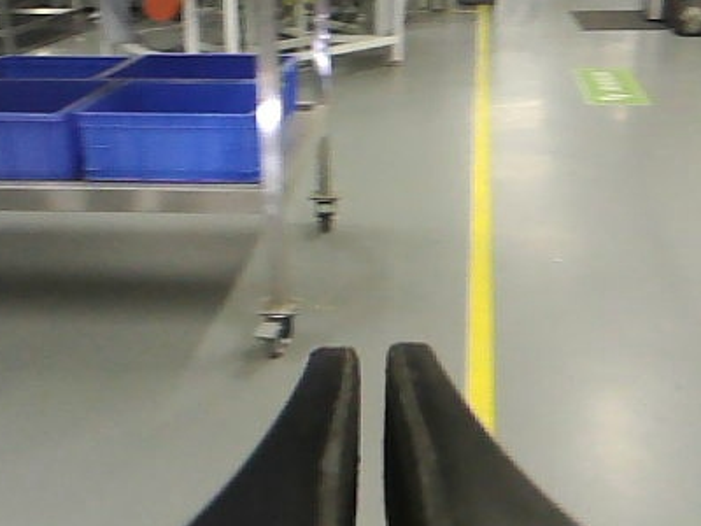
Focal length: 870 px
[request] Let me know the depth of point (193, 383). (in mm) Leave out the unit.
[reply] 1880
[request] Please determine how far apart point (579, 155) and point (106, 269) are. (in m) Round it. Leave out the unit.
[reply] 1.77
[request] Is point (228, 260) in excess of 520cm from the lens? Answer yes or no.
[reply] no
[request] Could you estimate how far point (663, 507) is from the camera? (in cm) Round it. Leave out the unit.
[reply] 149
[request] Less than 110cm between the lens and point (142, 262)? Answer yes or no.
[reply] no
